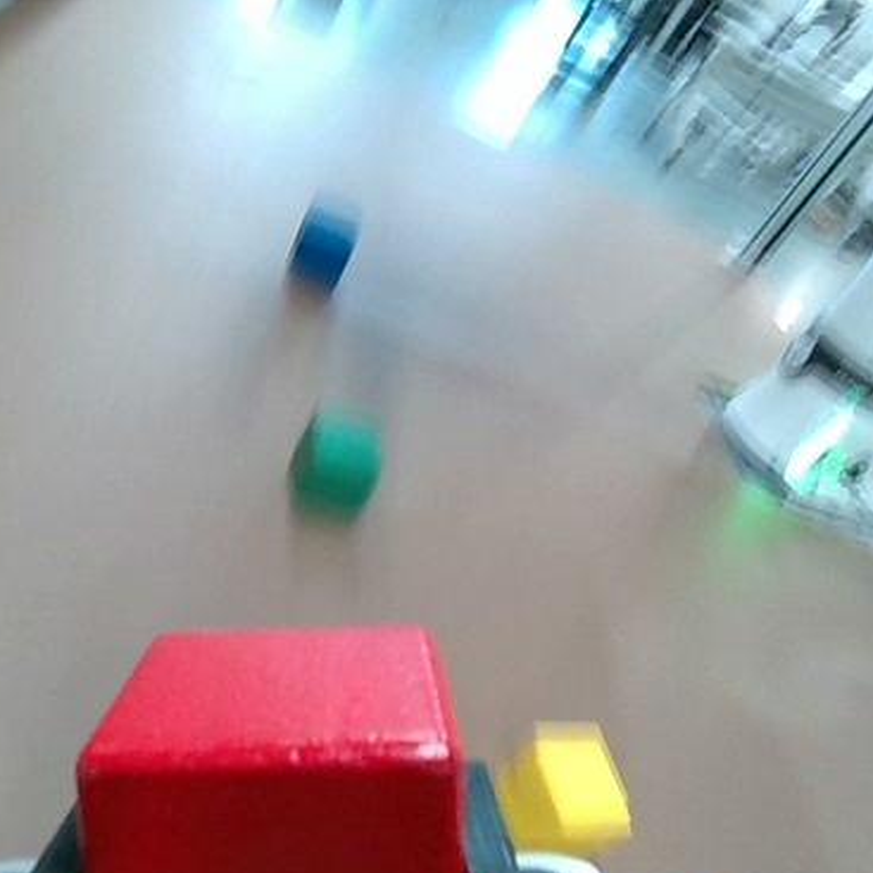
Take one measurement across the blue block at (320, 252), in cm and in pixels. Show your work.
True size ≈ 6.9 cm
Opposite edges: (309, 281), (337, 213)
Size in pixels = √((337 - 309)² + (281 - 213)²) = 74 px
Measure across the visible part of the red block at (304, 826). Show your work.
True size ≈ 4.6 cm
Opposite edges: (82, 832), (460, 822)
Size in pixels = √((460 - 82)² + (832 - 822)²) = 378 px
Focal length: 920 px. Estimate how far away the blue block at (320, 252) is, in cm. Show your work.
Depth = focal length · true size / size in pixels = 920 · 6.9 / 74 = 85.8 cm
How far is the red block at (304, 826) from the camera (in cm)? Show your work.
Depth = focal length · true size / size in pixels = 920 · 4.6 / 378 = 11.2 cm
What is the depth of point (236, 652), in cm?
14.9
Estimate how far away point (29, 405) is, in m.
0.610
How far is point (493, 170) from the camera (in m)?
1.429
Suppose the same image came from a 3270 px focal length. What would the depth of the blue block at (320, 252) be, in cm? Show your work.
Depth = focal length · true size / size in pixels = 3270 · 6.9 / 74 = 304.9 cm
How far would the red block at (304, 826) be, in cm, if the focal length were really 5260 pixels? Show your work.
Depth = focal length · true size / size in pixels = 5260 · 4.6 / 378 = 64.0 cm
